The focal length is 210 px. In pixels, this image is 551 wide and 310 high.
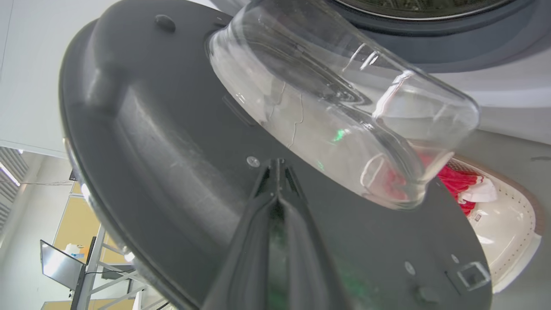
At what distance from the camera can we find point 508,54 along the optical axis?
0.712ft

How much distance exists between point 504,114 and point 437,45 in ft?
0.55

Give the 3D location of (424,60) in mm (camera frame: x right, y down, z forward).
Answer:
(227, -138, 310)

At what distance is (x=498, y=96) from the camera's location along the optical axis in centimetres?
29.1

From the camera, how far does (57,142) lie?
901mm

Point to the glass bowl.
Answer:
[335, 107]

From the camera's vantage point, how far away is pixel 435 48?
0.973ft

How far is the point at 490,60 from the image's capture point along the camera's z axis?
23.4 cm

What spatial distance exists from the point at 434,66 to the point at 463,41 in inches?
1.87

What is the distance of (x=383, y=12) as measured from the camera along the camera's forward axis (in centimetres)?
37.2

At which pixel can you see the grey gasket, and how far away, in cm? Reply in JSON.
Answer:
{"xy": [431, 38], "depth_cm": 30.4}

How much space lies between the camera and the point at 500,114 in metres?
0.33

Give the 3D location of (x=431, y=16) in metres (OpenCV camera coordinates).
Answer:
(0.242, -0.208, 0.312)

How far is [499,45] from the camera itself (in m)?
0.21

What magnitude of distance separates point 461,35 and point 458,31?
0.01m
